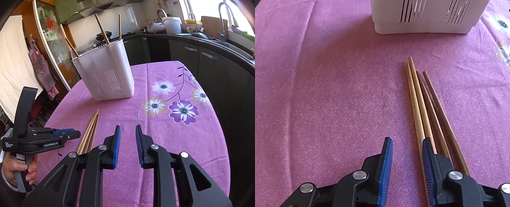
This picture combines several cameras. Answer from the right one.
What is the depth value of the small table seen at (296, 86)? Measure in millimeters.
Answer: 166 mm.
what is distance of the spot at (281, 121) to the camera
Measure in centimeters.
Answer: 14.9 cm.
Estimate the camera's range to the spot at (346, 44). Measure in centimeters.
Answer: 18.9 cm.
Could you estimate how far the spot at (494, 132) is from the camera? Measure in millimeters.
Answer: 145 mm.
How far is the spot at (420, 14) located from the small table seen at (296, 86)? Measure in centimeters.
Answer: 15.3 cm.
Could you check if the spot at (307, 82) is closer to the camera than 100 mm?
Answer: No.
